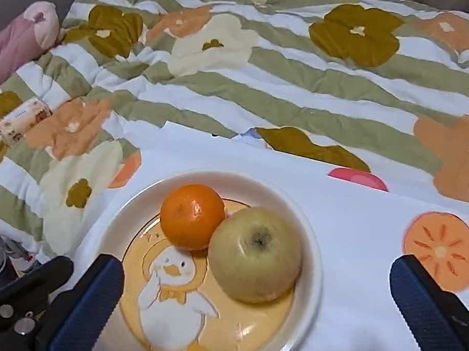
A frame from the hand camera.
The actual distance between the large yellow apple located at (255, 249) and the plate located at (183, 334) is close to 102 millimetres.
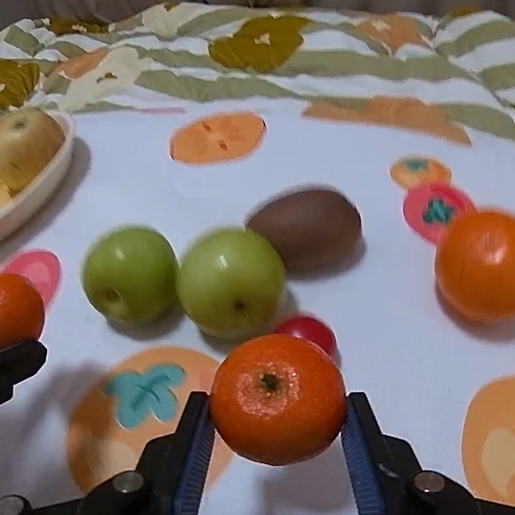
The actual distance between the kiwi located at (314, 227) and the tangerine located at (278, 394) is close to 132 millimetres.
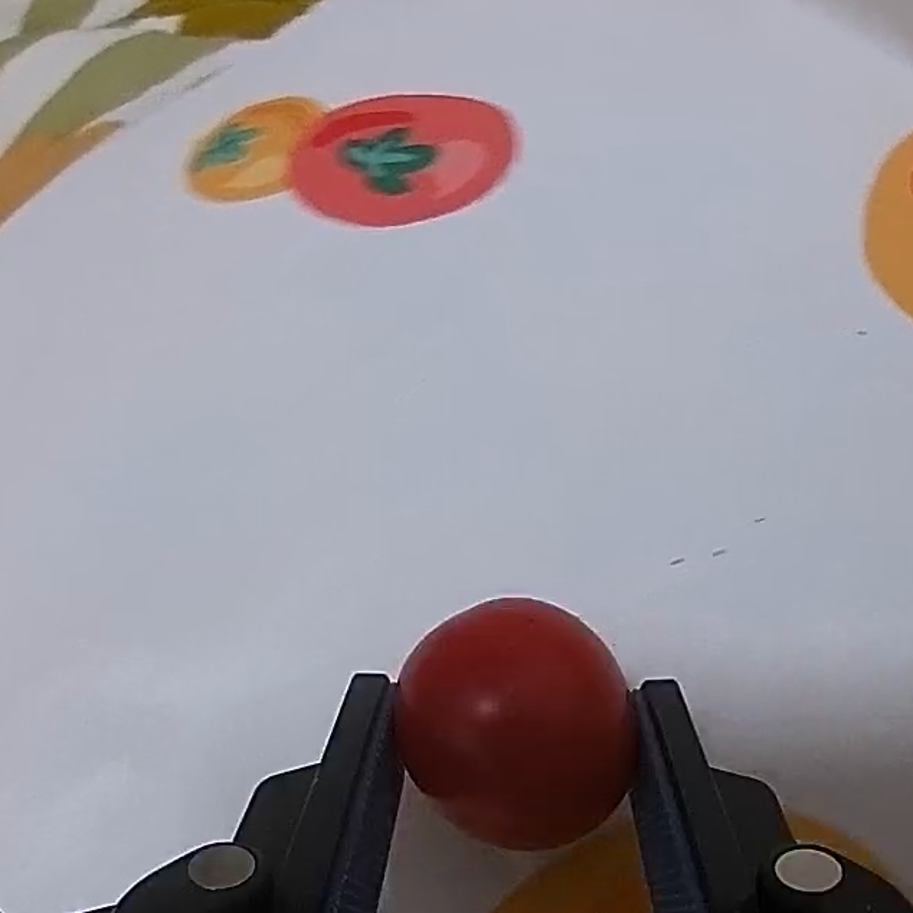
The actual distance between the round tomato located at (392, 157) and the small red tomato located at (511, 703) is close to 166 millimetres.
